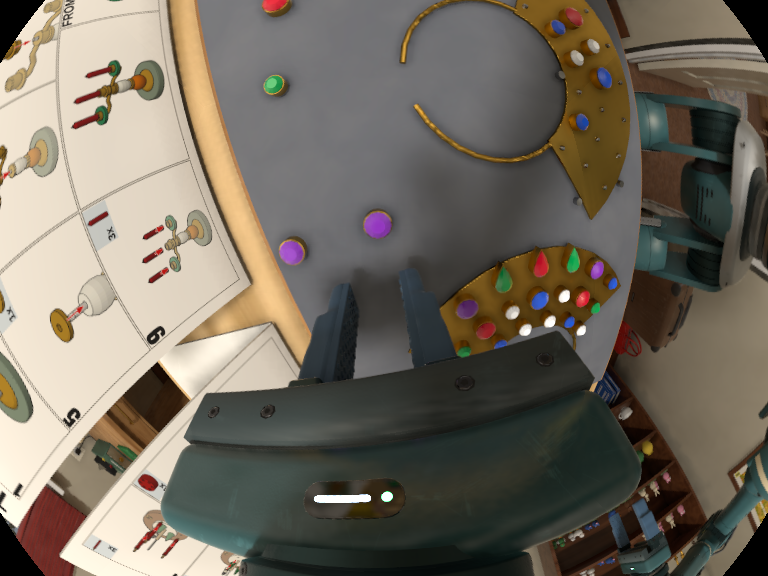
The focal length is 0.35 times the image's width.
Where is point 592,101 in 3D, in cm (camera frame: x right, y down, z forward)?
(15.4, -13.8, 12.1)

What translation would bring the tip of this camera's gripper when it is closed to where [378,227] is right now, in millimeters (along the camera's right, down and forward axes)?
(0, -38, 6)

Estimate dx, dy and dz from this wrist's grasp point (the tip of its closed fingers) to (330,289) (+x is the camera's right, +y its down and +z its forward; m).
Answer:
(-0.035, -0.001, 0.038)

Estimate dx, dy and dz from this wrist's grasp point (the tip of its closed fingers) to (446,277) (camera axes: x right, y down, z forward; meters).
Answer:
(0.048, -0.009, 0.037)

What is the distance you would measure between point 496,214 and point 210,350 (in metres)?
0.288

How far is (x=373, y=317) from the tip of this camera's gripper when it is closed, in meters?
0.056

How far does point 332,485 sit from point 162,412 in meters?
1.785

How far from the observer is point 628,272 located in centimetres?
19.4

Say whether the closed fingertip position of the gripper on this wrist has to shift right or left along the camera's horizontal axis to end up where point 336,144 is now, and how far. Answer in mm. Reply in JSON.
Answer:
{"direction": "left", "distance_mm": 25}

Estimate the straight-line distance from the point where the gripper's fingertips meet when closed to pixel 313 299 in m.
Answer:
0.065

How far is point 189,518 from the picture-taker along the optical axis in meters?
0.032

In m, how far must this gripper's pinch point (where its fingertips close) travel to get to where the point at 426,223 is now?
0.057

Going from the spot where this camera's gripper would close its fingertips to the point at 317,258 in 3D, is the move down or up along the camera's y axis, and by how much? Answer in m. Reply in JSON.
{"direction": "up", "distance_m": 0.022}

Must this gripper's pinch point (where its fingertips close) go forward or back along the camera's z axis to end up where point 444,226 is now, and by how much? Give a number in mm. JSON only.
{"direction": "forward", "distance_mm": 19}

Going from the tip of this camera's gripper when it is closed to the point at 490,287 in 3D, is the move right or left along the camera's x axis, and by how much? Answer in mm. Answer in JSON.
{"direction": "right", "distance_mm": 84}

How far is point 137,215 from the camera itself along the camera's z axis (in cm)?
11.4

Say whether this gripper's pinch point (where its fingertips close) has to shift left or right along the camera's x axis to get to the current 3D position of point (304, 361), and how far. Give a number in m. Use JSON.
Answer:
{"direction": "left", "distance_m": 0.027}

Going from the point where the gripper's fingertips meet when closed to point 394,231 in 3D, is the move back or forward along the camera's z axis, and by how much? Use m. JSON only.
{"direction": "forward", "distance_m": 0.020}

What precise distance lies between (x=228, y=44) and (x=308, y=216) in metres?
0.140

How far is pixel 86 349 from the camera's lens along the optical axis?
84 millimetres
